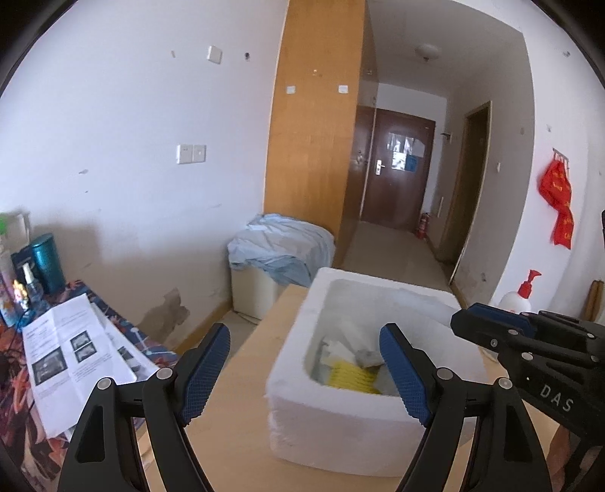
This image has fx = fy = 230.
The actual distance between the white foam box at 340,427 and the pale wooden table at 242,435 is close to 17.2 centimeters.
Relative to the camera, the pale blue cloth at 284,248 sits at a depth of 130.8 centimeters.
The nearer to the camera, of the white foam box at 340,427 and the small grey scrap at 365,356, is the white foam box.
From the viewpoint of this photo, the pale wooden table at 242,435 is 21.8 centimeters away.
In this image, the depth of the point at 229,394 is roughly 26.8 centimeters.
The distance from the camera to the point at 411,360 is 8.1 centimeters.
